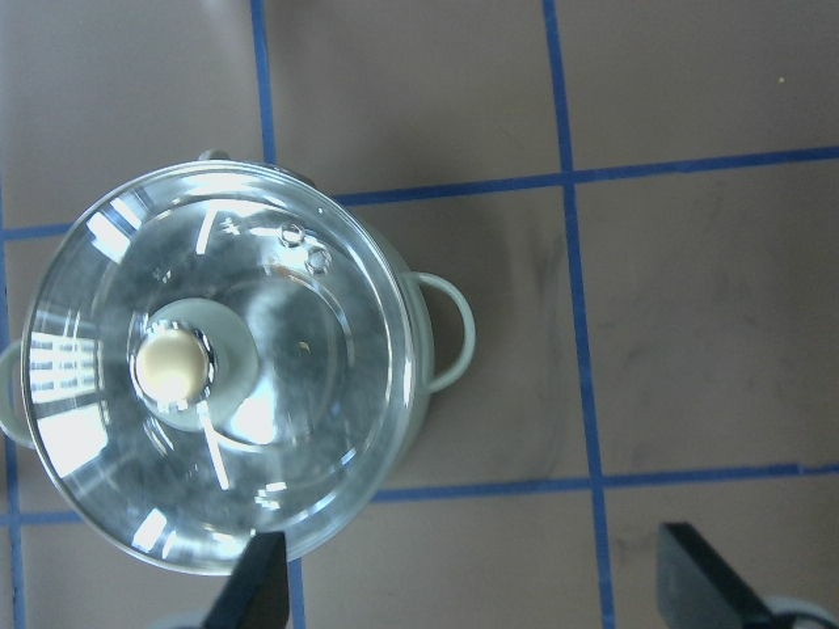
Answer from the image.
how much to move the arm left or right and up or down so it lines up with the lid near [219, 374] -> Left: 11.7 centimeters and up: 1.4 centimeters
For this image, determine the depth of the lid near [219, 374]. -> 31.2 centimeters
